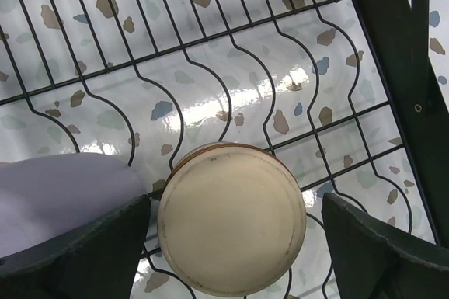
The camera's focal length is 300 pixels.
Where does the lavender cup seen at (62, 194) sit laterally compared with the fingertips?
Left 6.3 centimetres.
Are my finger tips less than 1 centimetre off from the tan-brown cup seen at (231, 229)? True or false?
False.
